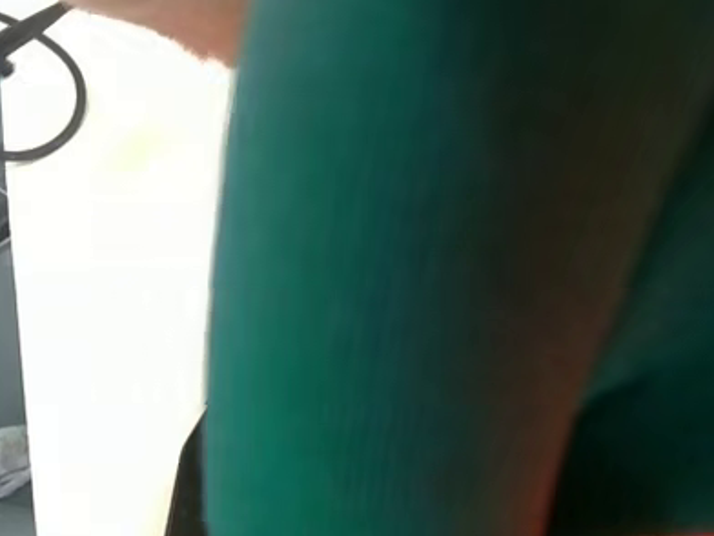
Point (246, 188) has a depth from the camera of 56 millimeters.
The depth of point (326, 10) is 52 millimeters.
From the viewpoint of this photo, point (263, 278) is 56 millimeters away.
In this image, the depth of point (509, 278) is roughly 56 millimeters.
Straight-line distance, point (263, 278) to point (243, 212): 6 millimeters.
